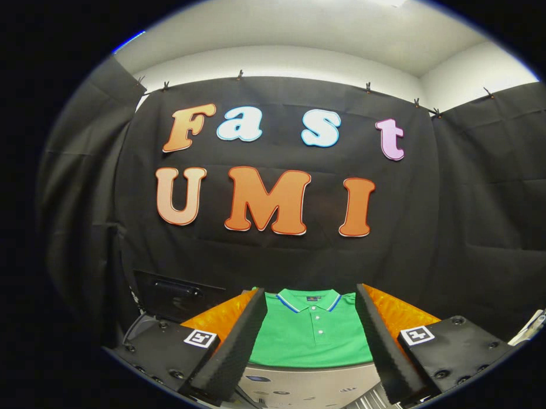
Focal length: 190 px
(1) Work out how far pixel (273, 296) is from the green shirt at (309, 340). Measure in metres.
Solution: 0.196 m
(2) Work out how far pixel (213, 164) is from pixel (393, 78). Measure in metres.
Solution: 1.498 m
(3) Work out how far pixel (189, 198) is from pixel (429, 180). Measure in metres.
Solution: 1.332 m
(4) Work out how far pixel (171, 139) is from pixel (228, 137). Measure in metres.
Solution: 0.352 m
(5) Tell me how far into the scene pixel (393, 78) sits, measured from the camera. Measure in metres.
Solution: 0.908 m
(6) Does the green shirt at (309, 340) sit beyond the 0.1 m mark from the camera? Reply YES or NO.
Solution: YES
